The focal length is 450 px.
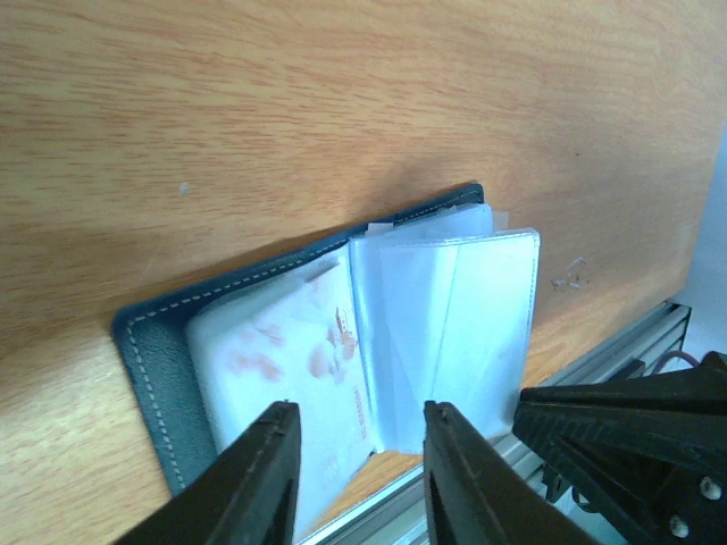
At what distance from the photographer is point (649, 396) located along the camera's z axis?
0.549 feet

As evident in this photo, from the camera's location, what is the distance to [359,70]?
0.14 m

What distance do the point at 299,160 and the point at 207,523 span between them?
10.6 cm

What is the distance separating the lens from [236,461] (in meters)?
0.07

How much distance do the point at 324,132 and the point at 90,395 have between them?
0.10 m

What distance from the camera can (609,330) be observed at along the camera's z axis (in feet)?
1.29

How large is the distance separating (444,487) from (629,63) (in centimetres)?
31.7

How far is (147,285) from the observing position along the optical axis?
115mm

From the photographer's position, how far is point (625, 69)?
28.5cm

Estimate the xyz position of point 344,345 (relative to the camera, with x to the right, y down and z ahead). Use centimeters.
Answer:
(-0.5, 2.7, 15.6)

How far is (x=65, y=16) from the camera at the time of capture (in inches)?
3.61

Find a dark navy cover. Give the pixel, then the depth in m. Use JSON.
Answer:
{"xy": [152, 341], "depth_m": 0.115}

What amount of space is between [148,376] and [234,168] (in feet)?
0.20

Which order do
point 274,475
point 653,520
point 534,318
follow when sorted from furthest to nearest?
1. point 534,318
2. point 653,520
3. point 274,475

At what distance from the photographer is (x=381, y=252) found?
0.509 ft

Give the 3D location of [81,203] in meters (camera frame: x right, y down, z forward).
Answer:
(-0.064, -0.015, 0.101)

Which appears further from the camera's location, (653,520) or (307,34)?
(653,520)

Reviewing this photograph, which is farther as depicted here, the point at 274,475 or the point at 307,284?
the point at 307,284
